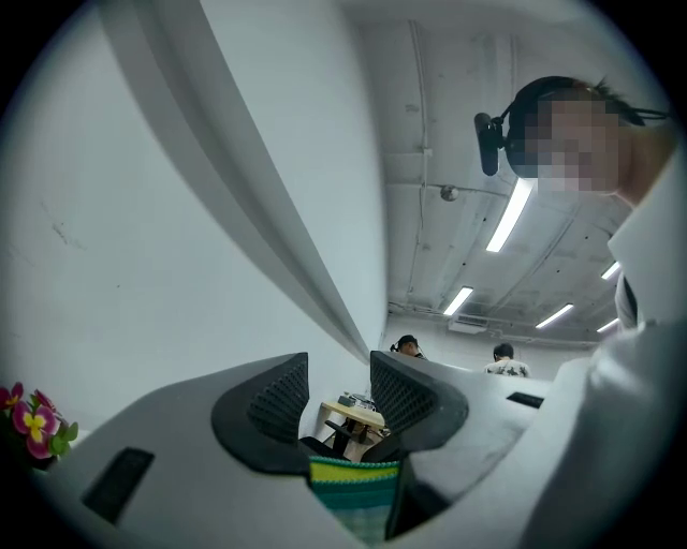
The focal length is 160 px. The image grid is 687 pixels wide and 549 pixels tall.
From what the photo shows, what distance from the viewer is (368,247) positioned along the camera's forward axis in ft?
4.56

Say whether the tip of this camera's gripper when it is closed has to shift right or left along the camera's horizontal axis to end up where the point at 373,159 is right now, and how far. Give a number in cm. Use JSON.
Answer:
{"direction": "right", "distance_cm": 25.1}

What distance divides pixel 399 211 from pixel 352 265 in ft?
4.92

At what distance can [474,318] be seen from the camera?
11.901 ft

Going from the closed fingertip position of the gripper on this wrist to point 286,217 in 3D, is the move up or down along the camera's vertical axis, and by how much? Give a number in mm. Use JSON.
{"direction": "up", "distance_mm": 248}

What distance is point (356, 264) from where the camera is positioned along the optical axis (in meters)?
1.13

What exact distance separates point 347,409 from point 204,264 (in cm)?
174.0

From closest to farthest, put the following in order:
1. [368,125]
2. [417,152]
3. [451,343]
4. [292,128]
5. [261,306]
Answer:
1. [292,128]
2. [261,306]
3. [368,125]
4. [417,152]
5. [451,343]

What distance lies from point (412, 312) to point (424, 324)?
23.20 inches

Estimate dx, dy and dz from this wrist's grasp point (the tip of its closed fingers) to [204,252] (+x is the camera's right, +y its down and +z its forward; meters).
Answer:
(-0.389, -0.113, 0.259)

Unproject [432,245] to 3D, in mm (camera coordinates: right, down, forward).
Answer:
(1556, -504, 2581)

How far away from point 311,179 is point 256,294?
463 mm

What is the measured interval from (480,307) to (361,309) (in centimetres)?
414.0

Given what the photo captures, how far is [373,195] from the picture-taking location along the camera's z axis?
4.265 ft

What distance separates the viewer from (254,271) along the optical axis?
1.794 ft

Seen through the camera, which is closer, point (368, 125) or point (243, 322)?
point (243, 322)

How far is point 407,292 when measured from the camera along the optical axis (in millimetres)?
3626

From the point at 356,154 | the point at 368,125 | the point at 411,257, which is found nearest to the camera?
the point at 356,154

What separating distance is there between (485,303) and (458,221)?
2.86 meters

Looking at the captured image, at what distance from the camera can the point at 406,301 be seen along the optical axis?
13.164 feet

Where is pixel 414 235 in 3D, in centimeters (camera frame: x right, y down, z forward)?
(110.8, -59.1, 231.8)

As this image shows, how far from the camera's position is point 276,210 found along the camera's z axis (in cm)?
50.7

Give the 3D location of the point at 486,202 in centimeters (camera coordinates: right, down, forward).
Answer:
(196.3, -97.9, 166.3)

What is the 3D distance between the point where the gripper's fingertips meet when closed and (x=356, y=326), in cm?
134.2

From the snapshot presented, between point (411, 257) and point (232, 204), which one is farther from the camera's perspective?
point (411, 257)

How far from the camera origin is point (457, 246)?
2396 mm

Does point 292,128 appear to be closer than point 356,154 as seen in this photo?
Yes
